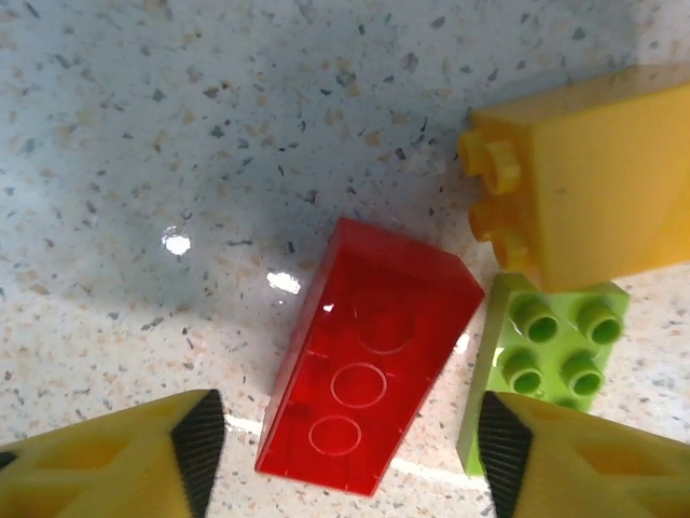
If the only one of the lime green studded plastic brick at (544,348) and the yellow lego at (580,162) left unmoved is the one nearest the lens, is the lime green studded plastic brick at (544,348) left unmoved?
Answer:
no
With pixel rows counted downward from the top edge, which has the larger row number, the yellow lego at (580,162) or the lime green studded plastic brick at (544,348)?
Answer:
the lime green studded plastic brick
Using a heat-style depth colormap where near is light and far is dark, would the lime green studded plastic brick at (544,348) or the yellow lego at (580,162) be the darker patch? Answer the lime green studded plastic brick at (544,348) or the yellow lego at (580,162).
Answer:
the lime green studded plastic brick
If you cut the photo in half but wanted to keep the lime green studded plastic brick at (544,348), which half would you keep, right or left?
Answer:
right
